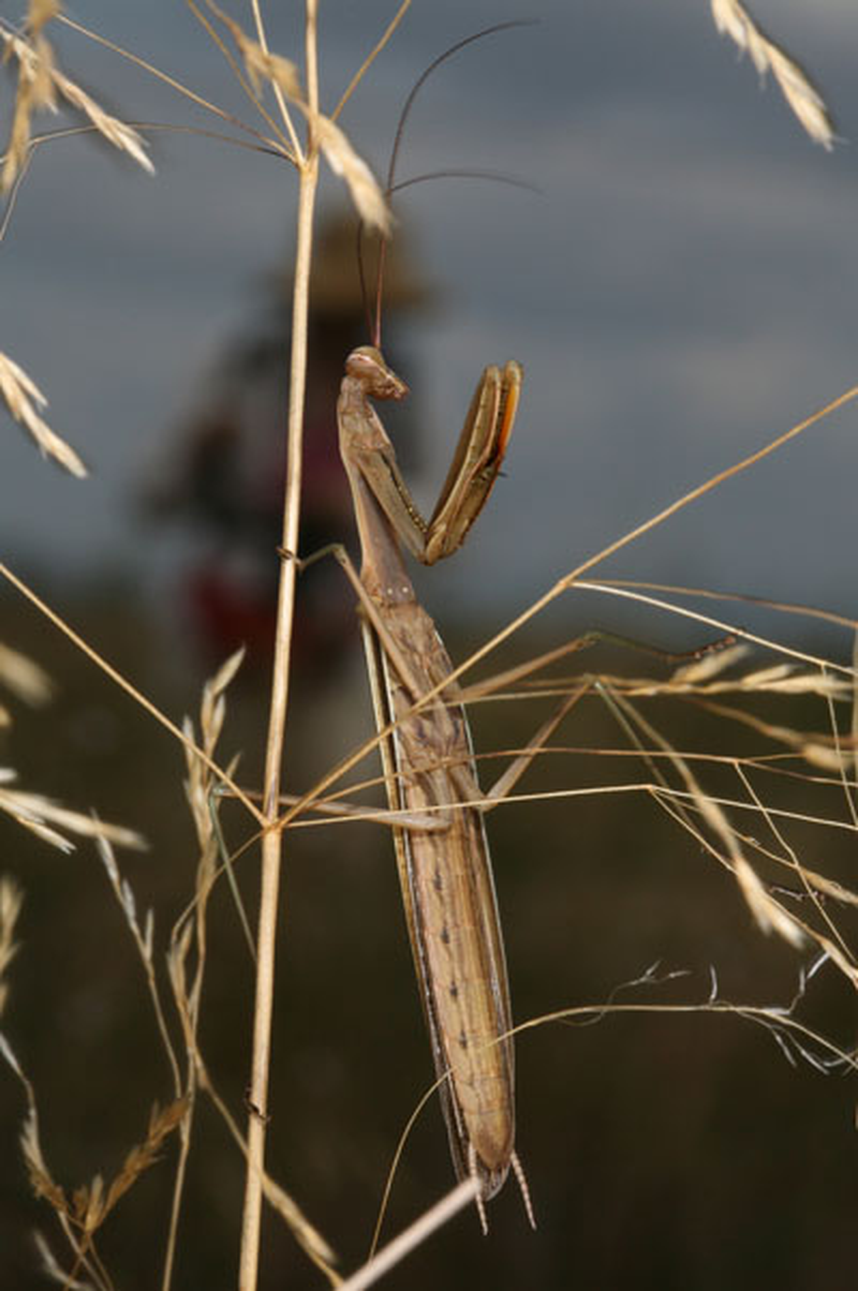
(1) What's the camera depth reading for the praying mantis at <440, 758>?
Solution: 15.0 cm
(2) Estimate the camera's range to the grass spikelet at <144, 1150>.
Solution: 13.4 cm
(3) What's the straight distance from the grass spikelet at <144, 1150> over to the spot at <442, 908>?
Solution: 2.8 cm
